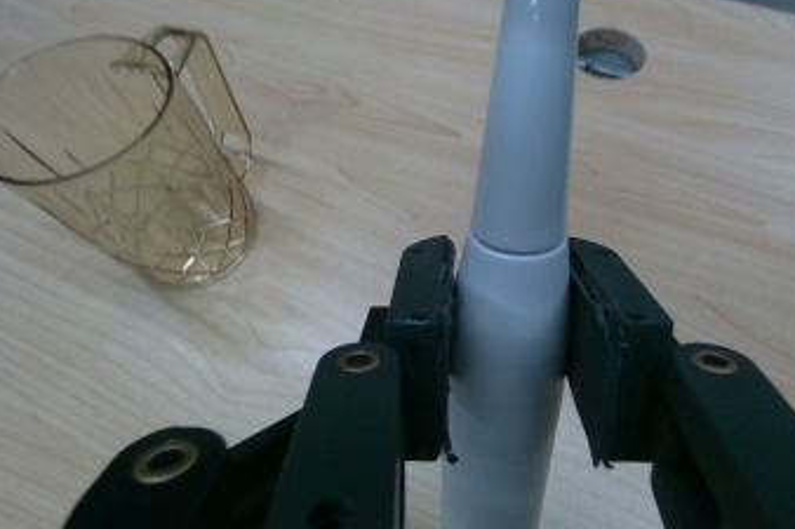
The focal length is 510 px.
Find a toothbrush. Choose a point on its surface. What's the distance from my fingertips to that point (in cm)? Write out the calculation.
Where the fingertips would meet: pixel (500, 276), depth ≈ 11.2 cm
Toothbrush: pixel (516, 283), depth ≈ 8.5 cm
Ahead = object depth − fingertip depth = 8.5 − 11.2 = -2.7 cm
Right of the fingertips ≈ 0.0 cm
Down from the fingertips ≈ 0.0 cm
Distance = √(ahead² + right² + down²) = √((-2.7)² + 0.0² + 0.0²) = 2.7 cm
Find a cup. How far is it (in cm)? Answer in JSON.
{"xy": [114, 161], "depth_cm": 18.6}
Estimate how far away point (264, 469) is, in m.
0.065
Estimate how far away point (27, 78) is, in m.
0.209
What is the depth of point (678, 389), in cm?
6.8
